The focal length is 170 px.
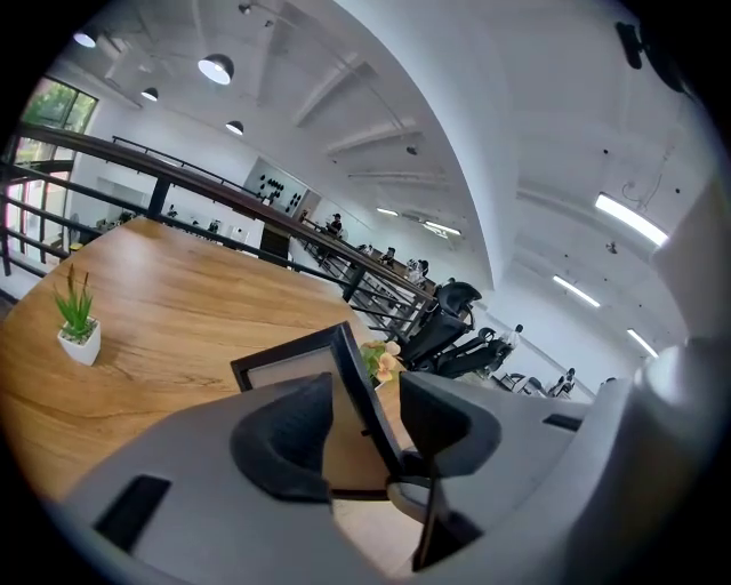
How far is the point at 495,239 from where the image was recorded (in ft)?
8.039

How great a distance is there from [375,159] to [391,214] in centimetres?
191.7

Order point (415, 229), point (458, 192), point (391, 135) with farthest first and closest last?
point (415, 229)
point (391, 135)
point (458, 192)

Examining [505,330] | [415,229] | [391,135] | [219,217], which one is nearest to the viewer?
[391,135]

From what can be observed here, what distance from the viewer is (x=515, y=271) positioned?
3902 millimetres

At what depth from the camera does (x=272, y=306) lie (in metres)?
0.475

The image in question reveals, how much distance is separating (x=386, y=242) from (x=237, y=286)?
5.263m

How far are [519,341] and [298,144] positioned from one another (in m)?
8.255

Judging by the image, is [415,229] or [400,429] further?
[415,229]

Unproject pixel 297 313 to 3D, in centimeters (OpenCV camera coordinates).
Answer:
(-21.8, 7.2, 52.8)

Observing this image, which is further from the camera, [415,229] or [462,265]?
[415,229]

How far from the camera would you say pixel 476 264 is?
440.8cm

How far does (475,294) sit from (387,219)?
5.287m

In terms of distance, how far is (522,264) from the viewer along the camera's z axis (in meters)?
3.799

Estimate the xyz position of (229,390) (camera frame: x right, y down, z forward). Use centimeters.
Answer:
(-21.1, 15.3, 20.3)

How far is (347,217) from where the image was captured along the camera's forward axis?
5.355m

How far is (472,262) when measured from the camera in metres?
4.475

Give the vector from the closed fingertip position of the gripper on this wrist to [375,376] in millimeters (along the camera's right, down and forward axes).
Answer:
(10, 107, 193)

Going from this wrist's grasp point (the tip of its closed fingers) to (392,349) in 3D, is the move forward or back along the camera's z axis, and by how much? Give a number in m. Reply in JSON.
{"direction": "forward", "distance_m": 0.233}

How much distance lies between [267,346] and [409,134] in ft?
12.082

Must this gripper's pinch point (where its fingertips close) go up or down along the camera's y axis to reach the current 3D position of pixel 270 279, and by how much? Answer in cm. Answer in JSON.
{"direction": "up", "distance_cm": 9.9}

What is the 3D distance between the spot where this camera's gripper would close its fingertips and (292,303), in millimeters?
522

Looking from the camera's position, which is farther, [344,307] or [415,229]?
[415,229]

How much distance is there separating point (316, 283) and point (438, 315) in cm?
61.0

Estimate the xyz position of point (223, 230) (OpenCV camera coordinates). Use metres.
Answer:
(-3.680, -1.581, 3.580)

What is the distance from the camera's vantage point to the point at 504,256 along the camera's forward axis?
3.261 metres

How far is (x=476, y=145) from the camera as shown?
46.87 inches
